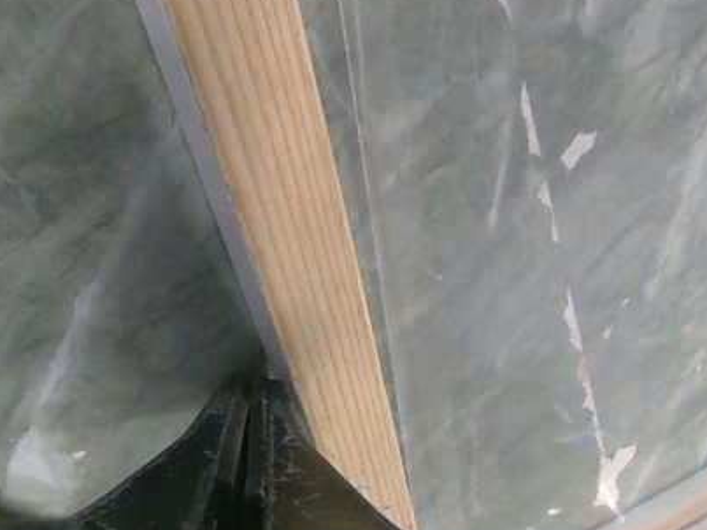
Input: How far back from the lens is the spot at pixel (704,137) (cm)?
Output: Roughly 17.1 cm
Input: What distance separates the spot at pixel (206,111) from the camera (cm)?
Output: Roughly 11.1 cm
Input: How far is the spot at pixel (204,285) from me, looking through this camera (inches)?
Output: Roughly 5.2 in
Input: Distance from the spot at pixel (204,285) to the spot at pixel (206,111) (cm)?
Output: Roughly 3.3 cm
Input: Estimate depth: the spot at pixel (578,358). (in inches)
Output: Roughly 7.8 in
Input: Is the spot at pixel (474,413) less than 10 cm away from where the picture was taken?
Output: No
